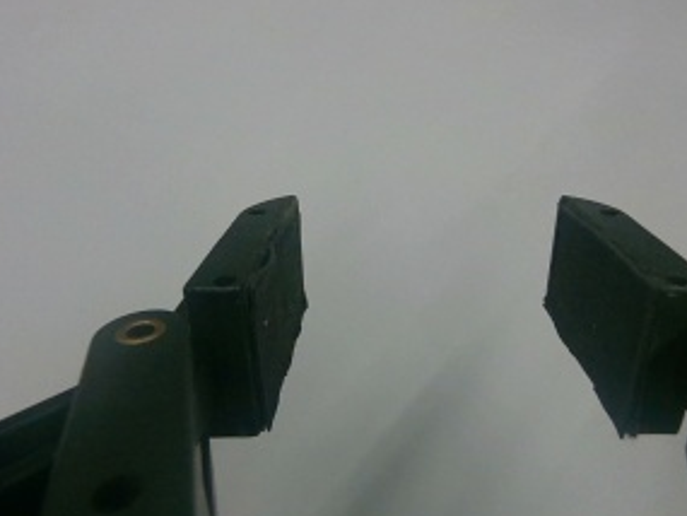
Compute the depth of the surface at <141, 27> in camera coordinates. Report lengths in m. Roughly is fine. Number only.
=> 0.27
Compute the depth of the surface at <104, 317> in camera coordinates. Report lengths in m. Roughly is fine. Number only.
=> 0.17
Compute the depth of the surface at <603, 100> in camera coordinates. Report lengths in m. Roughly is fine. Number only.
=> 0.24
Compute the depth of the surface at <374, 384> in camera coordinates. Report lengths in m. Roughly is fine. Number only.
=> 0.15
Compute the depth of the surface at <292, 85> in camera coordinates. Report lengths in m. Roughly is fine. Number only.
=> 0.24
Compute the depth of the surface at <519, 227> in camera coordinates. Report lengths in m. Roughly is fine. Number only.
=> 0.19
